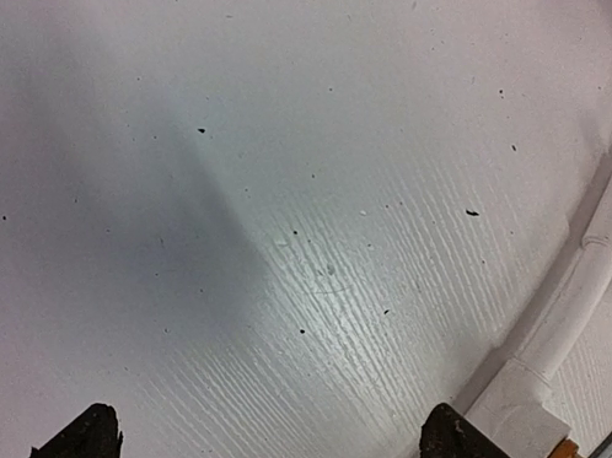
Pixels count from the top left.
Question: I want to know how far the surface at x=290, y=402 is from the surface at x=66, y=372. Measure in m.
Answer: 0.111

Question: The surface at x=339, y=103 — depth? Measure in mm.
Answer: 187

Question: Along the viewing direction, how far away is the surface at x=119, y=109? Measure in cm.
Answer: 16.4

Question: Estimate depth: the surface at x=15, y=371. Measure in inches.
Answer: 6.4

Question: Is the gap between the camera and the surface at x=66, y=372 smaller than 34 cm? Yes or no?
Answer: Yes

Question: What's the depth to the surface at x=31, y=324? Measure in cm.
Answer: 16.3

